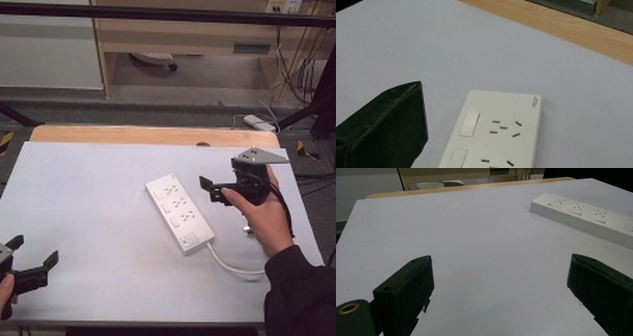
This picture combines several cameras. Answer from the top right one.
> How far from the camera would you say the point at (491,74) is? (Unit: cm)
36.6 cm
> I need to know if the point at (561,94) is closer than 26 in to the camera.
yep
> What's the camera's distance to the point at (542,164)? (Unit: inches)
10.4 in
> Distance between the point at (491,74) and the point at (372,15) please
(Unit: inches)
11.6 in
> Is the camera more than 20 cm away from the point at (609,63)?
yep
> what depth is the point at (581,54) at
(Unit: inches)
14.4 in
